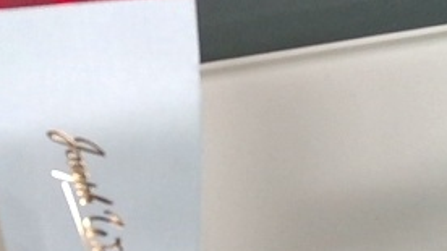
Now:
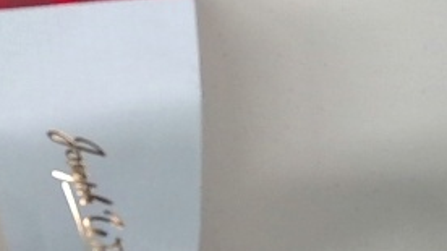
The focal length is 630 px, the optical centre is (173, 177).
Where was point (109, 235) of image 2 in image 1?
moved
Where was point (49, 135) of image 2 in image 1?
moved
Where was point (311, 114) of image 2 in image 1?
[261, 182]
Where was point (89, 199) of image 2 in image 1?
moved
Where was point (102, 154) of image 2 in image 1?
moved
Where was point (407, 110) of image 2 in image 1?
[323, 177]
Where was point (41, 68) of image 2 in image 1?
moved
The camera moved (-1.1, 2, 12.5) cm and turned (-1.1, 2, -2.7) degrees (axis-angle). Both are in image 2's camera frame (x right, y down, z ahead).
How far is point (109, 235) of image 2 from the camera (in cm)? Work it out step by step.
Match in image 1: it moved, so can't triangulate
Depth ≈ 10.5 cm
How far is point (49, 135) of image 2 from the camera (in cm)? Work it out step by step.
Match in image 1: it moved, so can't triangulate
Depth ≈ 10.3 cm
